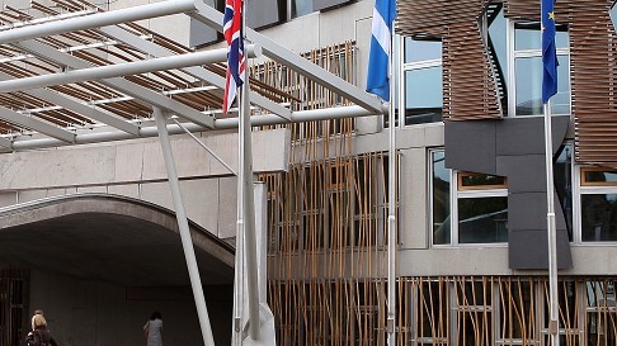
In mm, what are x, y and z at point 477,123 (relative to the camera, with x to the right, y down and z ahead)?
(4017, -1176, 27835)

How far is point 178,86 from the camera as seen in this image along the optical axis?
27.5 meters

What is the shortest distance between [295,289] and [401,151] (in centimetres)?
487

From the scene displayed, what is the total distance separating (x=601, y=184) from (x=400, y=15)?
20.7 ft

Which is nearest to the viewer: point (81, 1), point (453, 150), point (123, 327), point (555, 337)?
point (555, 337)

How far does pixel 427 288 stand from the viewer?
93.7 feet

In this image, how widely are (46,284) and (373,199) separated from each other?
48.7ft

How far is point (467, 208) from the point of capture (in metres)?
28.3

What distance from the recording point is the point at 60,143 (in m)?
32.5

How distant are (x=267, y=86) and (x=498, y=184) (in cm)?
606

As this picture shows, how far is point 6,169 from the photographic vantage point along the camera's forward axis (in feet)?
125

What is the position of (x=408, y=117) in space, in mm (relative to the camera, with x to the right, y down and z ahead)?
(2506, -1409, 29444)

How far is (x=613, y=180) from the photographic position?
27384 millimetres

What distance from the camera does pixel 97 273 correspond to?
3550cm

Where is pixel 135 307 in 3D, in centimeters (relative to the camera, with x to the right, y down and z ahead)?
(-565, 439, 3743)

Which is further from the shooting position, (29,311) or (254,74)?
(29,311)

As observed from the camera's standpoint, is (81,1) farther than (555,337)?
Yes

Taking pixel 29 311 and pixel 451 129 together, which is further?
pixel 29 311

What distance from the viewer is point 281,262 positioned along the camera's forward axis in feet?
103

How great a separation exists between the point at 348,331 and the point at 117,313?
1103cm

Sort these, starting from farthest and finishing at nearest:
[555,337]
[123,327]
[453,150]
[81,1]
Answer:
[123,327] → [453,150] → [81,1] → [555,337]

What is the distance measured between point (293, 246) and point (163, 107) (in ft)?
20.4

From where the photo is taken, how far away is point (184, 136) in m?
33.5
